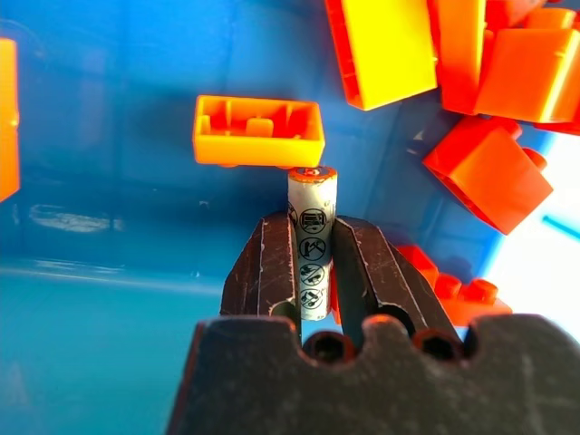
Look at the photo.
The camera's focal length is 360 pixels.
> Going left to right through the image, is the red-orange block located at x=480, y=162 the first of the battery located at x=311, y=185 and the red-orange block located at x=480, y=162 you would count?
no
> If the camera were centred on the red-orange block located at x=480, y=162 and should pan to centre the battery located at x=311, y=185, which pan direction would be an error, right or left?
right
